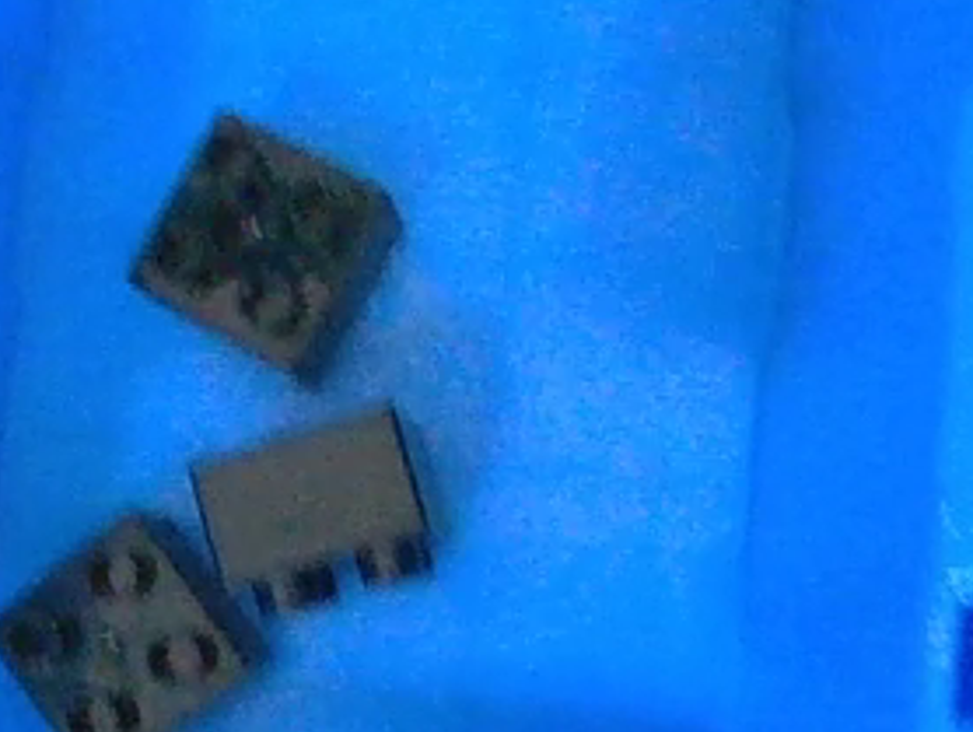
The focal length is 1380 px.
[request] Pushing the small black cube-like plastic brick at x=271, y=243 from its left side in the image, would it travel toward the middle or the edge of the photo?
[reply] the middle
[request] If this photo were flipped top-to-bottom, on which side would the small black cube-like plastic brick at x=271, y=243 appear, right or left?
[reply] left
